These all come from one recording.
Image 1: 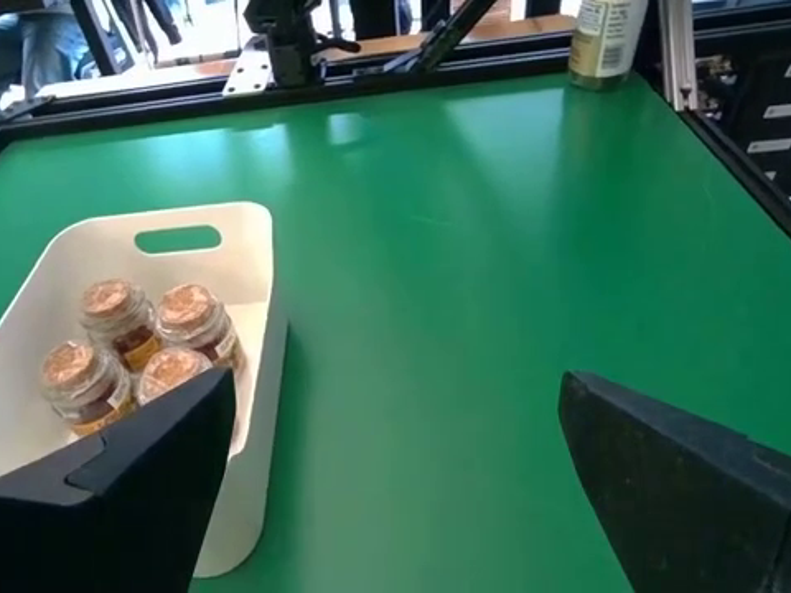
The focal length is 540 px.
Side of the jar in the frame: left.
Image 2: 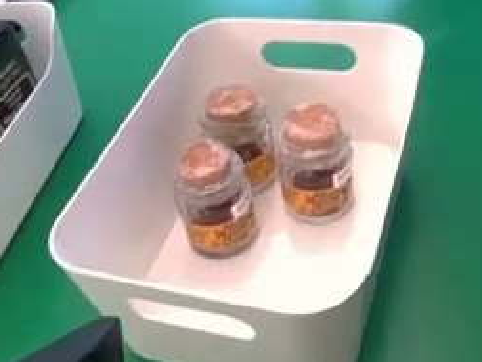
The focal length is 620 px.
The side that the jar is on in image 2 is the right.
